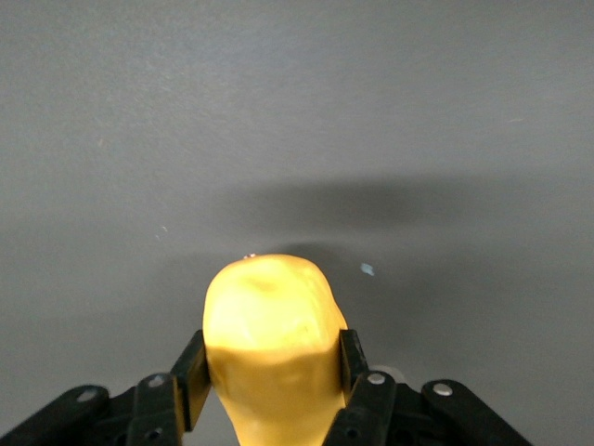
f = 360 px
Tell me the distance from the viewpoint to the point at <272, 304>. ~0.138m
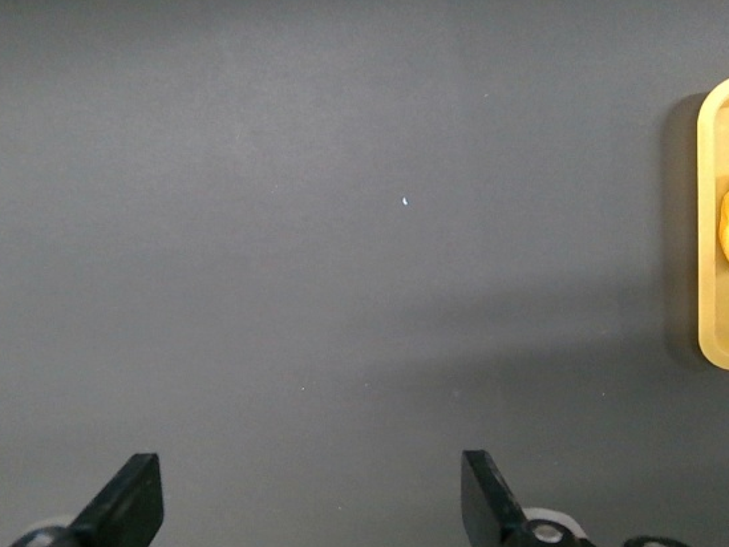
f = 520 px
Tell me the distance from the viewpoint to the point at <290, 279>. ~0.521m
